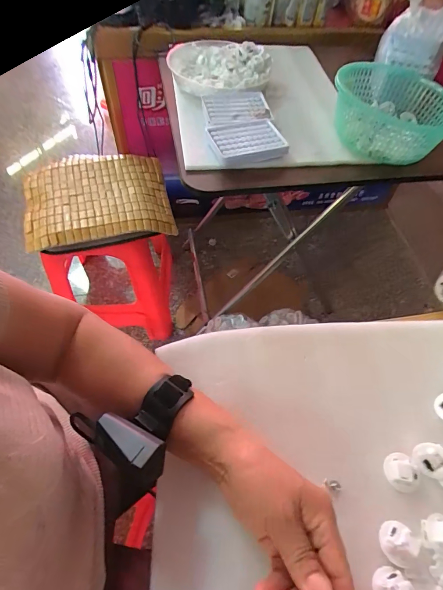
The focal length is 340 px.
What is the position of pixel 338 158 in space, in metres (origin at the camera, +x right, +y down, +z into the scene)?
(0.220, -0.256, 0.643)

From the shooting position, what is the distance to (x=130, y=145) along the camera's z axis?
1.22 m

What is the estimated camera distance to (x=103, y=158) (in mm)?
1009

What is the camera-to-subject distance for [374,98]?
0.74 metres

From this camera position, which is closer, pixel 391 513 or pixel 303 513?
pixel 303 513

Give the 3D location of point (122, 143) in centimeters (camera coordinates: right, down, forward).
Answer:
(-35.9, -54.6, 123.4)

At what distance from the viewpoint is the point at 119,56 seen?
3.256ft

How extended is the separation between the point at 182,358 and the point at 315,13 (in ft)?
3.75

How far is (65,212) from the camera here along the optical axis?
0.88 meters

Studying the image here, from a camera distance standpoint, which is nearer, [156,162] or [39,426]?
[39,426]

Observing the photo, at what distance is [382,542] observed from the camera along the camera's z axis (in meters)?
0.29

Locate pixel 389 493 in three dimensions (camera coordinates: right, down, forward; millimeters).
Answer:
(159, 188, 322)

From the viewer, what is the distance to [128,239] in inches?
33.77

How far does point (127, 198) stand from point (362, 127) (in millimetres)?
583

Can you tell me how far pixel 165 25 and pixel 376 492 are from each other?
3.814 feet

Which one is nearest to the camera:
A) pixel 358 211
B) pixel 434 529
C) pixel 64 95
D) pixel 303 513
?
pixel 303 513

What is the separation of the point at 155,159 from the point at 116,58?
0.982ft

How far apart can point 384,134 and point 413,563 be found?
2.045 feet

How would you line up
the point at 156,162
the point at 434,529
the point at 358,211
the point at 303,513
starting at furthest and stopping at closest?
the point at 358,211 > the point at 156,162 > the point at 434,529 > the point at 303,513

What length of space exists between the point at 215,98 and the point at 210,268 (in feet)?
2.64

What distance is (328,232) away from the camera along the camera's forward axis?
159.2 centimetres

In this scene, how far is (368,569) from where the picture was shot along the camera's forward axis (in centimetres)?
28.5

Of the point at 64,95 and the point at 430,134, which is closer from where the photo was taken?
the point at 430,134
